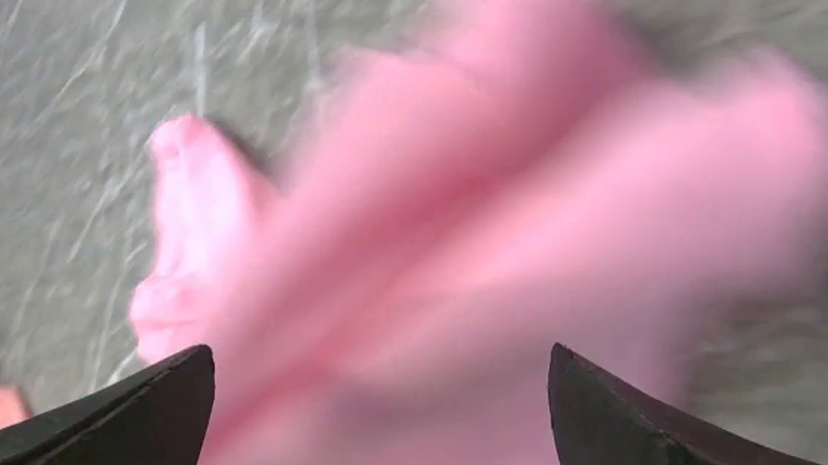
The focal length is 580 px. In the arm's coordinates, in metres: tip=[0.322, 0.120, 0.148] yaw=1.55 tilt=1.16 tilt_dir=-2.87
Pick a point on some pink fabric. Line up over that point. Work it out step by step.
Pink fabric: pixel (513, 190)
Where the gripper would land: (536, 381)
Error right in the image ≈ -0.006 m
Error up in the image ≈ 0.083 m
Image right, in the arm's axes = (cos(yaw), sin(yaw)) = (cos(1.55), sin(1.55)) = (0.021, 1.000)
Image up, in the arm's axes = (-sin(yaw), cos(yaw)) = (-1.000, 0.021)
Move = error right × image right + error up × image up = -0.006 × (0.021, 1.000) + 0.083 × (-1.000, 0.021) = (-0.083, -0.004) m
New position = tip + move = (0.322, 0.120) + (-0.083, -0.004) = (0.239, 0.116) m
Distance to move = √((-0.083)² + (-0.004)²) = 0.083 m
Lined up before the move (within 0.02 m)? 0.083 ≥ 0.02, so no
